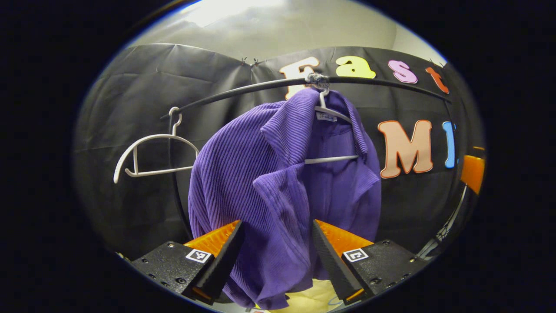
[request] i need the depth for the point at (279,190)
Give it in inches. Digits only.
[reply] 3.8
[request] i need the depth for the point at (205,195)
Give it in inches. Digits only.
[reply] 4.5
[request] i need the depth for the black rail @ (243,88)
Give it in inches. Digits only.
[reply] 9.4
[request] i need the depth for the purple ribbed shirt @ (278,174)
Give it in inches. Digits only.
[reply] 4.3
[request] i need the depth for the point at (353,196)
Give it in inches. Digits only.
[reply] 8.0
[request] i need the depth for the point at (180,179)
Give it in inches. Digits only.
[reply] 18.2
